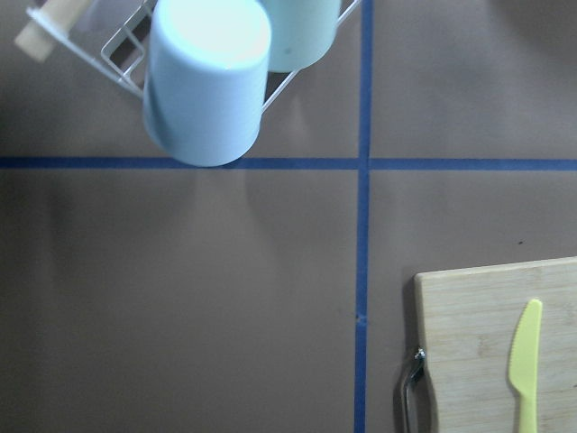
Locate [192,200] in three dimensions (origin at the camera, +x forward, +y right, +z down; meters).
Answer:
(0.361, -0.083, -0.016)

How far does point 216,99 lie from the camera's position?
0.704 ft

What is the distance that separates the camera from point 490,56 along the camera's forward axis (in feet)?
1.167

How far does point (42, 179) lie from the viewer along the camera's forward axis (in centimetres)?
36.1

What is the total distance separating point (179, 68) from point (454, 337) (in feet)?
0.980

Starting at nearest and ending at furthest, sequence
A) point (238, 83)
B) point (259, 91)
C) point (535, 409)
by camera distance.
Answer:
point (238, 83)
point (259, 91)
point (535, 409)

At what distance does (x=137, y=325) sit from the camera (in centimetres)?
36.5

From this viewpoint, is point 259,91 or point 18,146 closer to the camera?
point 259,91

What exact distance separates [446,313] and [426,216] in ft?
0.271

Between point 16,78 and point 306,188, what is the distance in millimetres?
266

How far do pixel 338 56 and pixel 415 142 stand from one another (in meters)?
0.098

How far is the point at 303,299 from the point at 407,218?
11.3cm

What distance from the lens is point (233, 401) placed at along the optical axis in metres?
0.367

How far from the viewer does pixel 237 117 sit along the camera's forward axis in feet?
0.761

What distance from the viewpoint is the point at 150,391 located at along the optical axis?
36.7 centimetres

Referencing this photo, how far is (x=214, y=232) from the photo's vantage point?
36.2 cm

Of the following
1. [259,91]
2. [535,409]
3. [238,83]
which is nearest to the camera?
[238,83]

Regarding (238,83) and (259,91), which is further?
(259,91)

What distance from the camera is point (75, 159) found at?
1.181ft

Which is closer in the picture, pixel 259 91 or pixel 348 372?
pixel 259 91

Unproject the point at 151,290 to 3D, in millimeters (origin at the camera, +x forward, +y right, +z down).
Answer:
(364, -120, 62)

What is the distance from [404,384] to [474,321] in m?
0.081

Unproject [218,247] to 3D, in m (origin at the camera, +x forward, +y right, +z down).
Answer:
(0.363, -0.061, 0.025)
